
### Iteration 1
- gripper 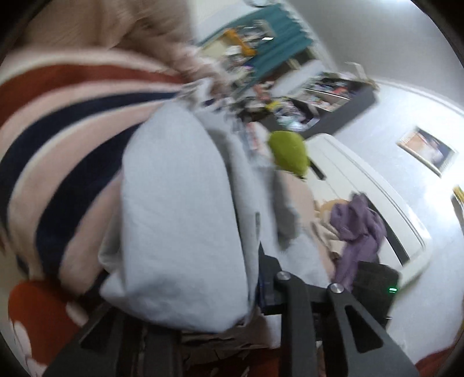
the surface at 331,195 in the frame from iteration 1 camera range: 1.01 m

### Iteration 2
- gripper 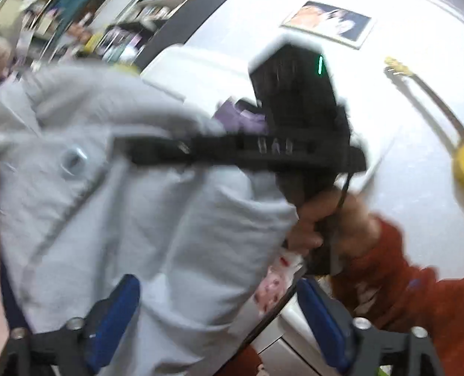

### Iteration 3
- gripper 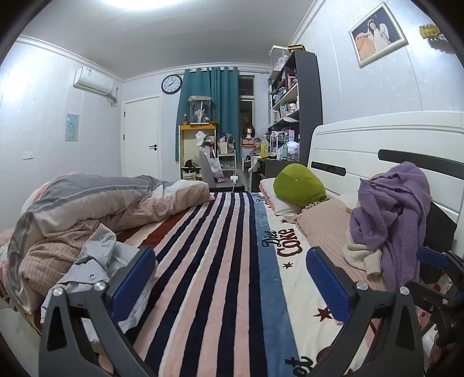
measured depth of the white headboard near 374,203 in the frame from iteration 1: 0.76 m
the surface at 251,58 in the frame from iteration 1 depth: 2.26 m
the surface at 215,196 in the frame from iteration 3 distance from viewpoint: 1.44 m
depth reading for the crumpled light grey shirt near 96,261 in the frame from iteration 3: 0.33 m
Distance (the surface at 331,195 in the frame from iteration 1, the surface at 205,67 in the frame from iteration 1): 1.05 m
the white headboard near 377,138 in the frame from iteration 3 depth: 0.66 m
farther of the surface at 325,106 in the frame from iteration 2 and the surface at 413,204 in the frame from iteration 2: the surface at 413,204 in the frame from iteration 2
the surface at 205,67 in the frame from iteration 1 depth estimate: 0.74 m
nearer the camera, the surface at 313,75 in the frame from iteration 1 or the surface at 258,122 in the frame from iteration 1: the surface at 258,122 in the frame from iteration 1
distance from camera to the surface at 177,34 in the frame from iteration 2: 1.39 m
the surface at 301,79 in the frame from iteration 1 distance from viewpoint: 2.55 m
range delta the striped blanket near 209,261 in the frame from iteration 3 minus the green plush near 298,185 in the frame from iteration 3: -0.37 m
